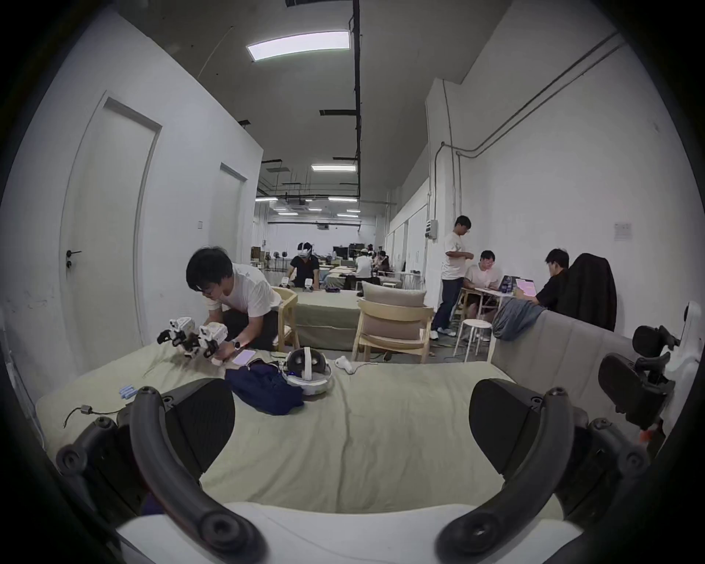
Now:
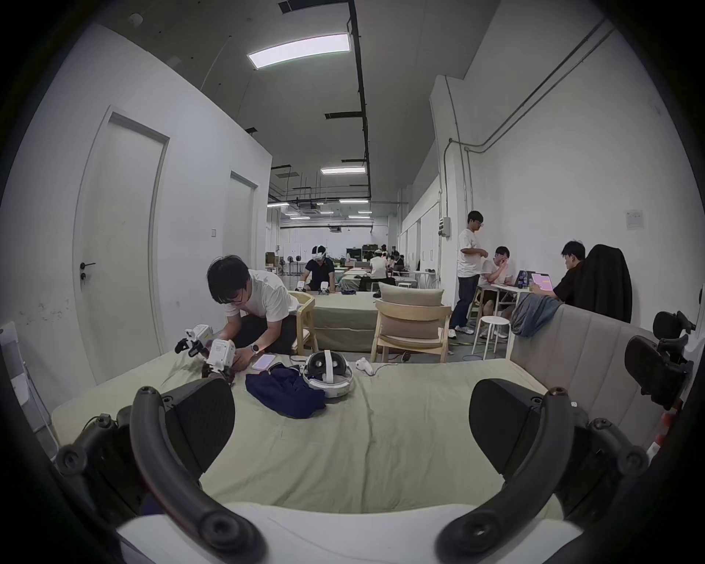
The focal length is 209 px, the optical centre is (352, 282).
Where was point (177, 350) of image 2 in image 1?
[159, 341]
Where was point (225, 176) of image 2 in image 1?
[215, 168]
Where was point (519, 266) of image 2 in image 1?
[504, 271]
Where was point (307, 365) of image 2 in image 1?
[287, 362]
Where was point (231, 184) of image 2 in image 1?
[220, 176]
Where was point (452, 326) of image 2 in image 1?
[434, 328]
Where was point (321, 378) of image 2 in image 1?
[300, 375]
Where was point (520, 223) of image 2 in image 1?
[507, 229]
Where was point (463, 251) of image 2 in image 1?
[448, 254]
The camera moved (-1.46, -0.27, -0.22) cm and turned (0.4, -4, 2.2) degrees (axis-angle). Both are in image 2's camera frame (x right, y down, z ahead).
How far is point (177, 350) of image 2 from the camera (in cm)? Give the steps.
Match in image 1: (159, 341)
Lens distortion: too large to triangulate
Depth by eye ≈ 77.6 cm
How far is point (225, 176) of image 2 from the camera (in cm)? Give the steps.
Match in image 1: (215, 168)
Lens distortion: too large to triangulate
Depth by eye ≈ 229.7 cm
